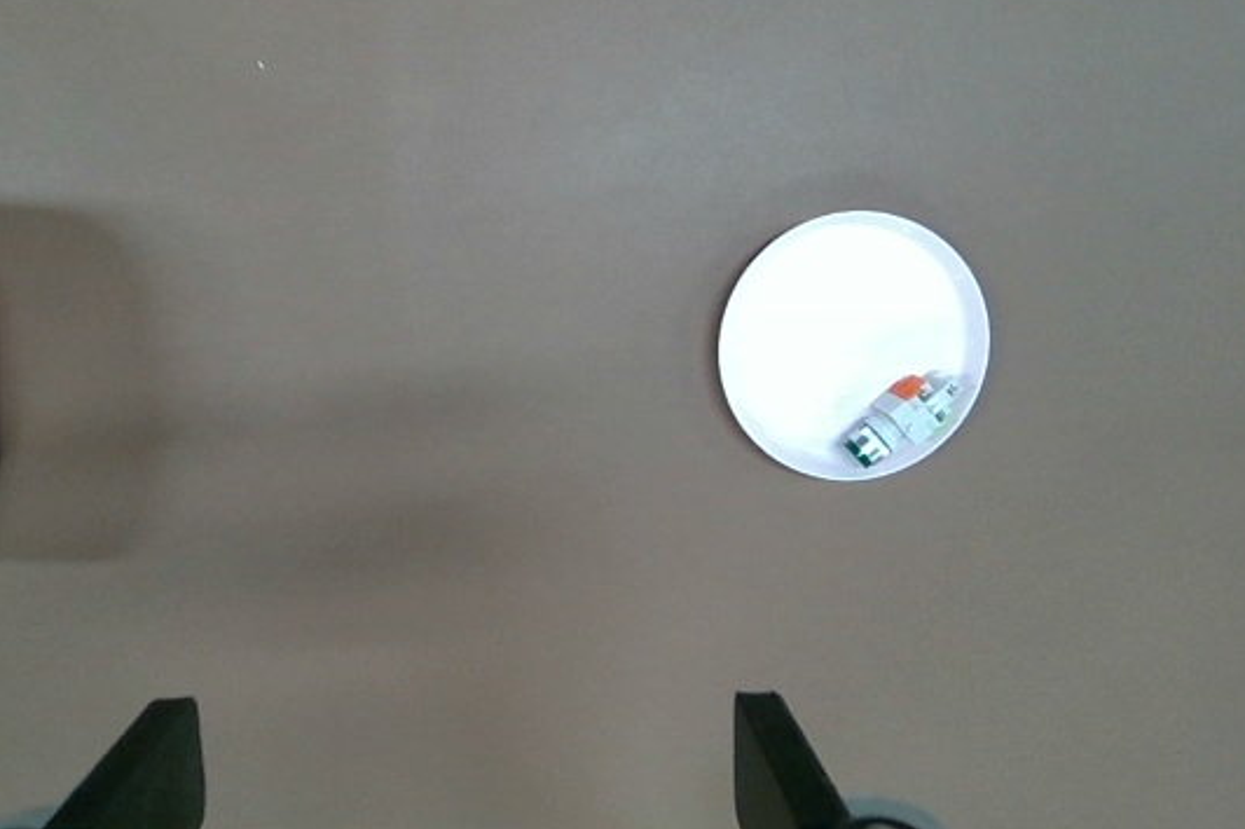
the small white plate at pixel x=857, y=303 depth:
62.2 cm
object width the small white plate at pixel x=857, y=303:
18.3 cm
